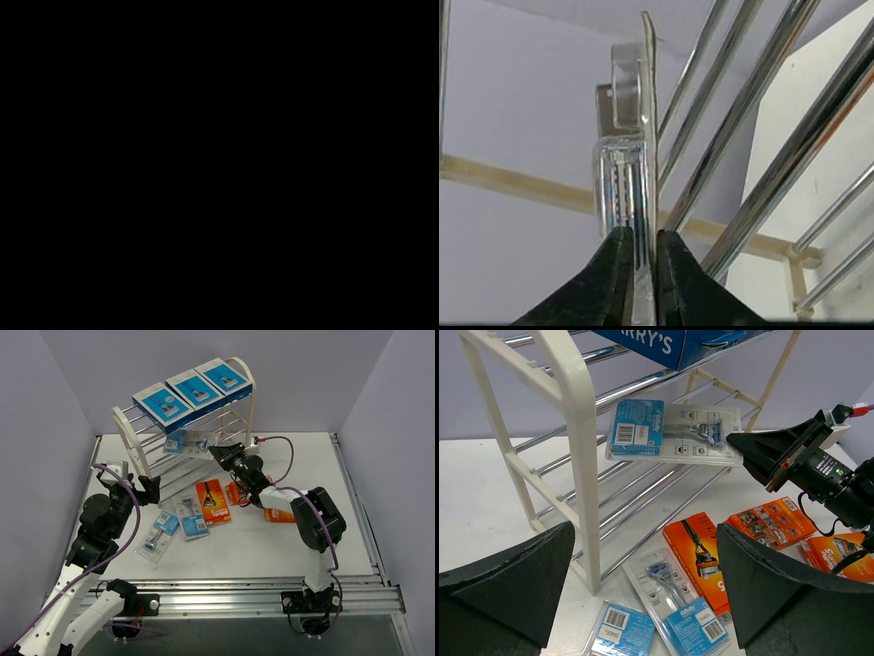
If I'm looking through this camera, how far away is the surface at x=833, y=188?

From the lens, the surface at x=833, y=188 is about 48.9 centimeters away.

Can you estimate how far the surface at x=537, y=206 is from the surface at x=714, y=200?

The segment joining the surface at x=714, y=200 and the surface at x=537, y=206 has a length of 24.8 centimeters.

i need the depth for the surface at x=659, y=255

In camera coordinates, the surface at x=659, y=255 has a depth of 11.9 centimeters.

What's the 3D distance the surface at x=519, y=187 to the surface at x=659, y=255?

Straight-line distance, the surface at x=519, y=187 to the surface at x=659, y=255: 33.4 centimeters.

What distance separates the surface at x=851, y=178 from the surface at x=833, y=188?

Between the surface at x=851, y=178 and the surface at x=833, y=188, the distance is 2.6 centimeters.

